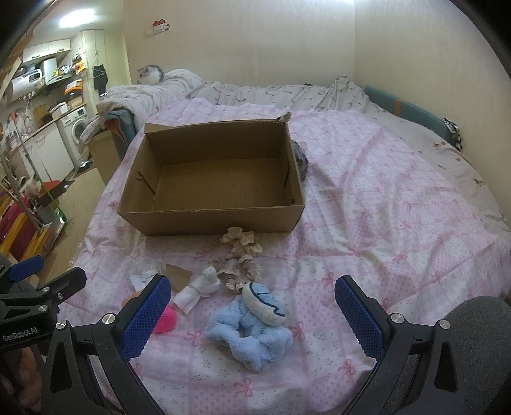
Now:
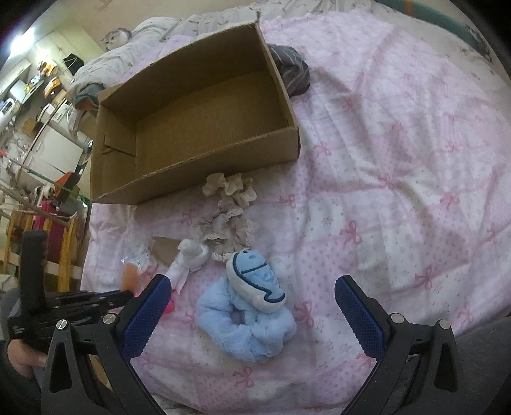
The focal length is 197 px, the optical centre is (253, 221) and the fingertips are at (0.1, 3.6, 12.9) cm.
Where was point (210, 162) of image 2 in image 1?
[231, 217]
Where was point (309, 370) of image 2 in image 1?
[303, 376]
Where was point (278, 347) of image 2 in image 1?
[281, 350]
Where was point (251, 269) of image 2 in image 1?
[263, 293]
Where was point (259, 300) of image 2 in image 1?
[269, 313]
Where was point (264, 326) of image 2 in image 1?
[271, 334]
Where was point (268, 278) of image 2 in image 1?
[275, 300]
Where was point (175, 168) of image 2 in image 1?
[203, 212]
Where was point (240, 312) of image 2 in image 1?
[244, 329]
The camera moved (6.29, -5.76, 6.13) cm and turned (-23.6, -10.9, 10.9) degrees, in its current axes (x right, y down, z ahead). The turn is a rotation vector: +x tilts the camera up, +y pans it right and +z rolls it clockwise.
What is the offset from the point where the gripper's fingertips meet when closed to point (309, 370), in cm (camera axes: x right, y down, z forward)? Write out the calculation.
In image 1: (303, 376)
Lens distortion: large, but it mostly cancels out here
Without the rotation = (303, 376) rotated by (23.6, 10.9, -10.9) degrees = (350, 266)
Shift in y = 266 - 370 = -104 px
Pixels from centre = 266 - 221 = 45 px
Depth = (focal length · move down - pixels from centre · move ahead) / shift = (197 · (-5.76) - 45 · 6.13) / (-104) = (-1134.72 - 275.85) / (-104) = -1410.57 / (-104) = 13.6 cm
Right of the camera ≈ 5.0 cm
Down from the camera ≈ 13.5 cm
From the fingertips = (right, down, depth) - fingertips = (5.0, 13.5, 13.6) - (0.1, 3.6, 12.9) = (4.9, 9.9, 0.7) cm
Is that point where the fingertips would close? no
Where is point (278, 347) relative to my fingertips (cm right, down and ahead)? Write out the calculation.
In image 1: (281, 350)
Lens distortion: large, but it mostly cancels out here
Without the rotation = (281, 350) rotated by (23.6, 10.9, -10.9) degrees = (328, 248)
Shift in y = 248 - 347 = -99 px
Pixels from centre = 248 - 221 = 27 px
Depth = (focal length · move down - pixels from centre · move ahead) / shift = (197 · (-5.76) - 27 · 6.13) / (-99) = (-1134.72 - 165.51) / (-99) = -1300.23 / (-99) = 13.1 cm
Right of the camera ≈ 1.9 cm
Down from the camera ≈ 9.9 cm
From the fingertips = (right, down, depth) - fingertips = (1.9, 9.9, 13.1) - (0.1, 3.6, 12.9) = (1.8, 6.3, 0.2) cm
Is that point where the fingertips would close? no
